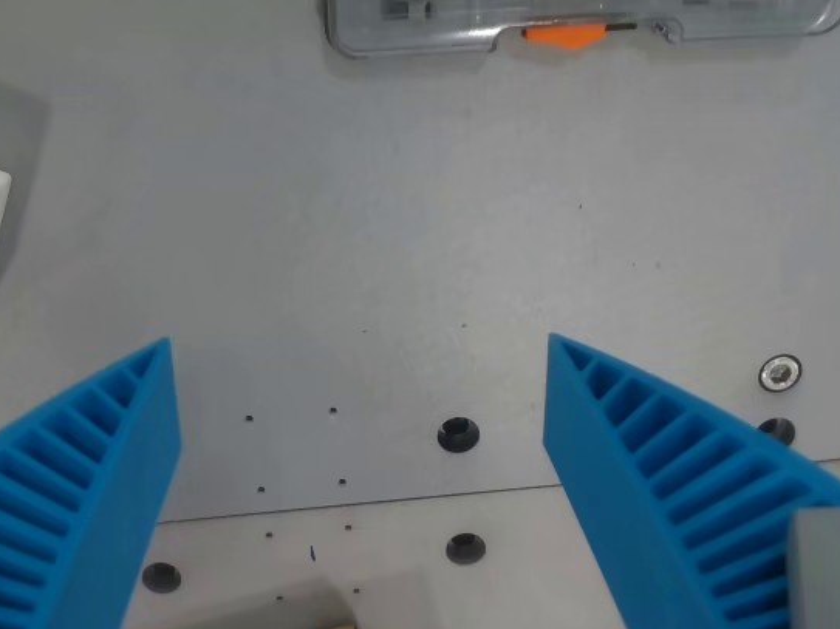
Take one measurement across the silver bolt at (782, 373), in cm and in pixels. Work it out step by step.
Real span ~ 1.7 cm
Opposite edges: (758, 373), (800, 373)
Span in the image = 800 - 758 = 42 px
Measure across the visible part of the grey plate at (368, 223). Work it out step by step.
Real span ~ 18.7 cm
Opposite edges: (352, 62), (352, 501)
Span in the image = 501 - 62 = 439 px
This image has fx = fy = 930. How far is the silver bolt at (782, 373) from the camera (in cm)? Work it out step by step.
Distance from the camera = focal length * real span / span in the image = 930 * 1.7 / 42 = 37.6 cm
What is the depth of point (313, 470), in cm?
40.8
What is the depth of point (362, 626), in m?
0.45
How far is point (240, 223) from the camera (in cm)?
35.9
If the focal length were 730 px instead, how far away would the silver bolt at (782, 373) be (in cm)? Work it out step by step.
Distance from the camera = focal length * real span / span in the image = 730 * 1.7 / 42 = 29.5 cm
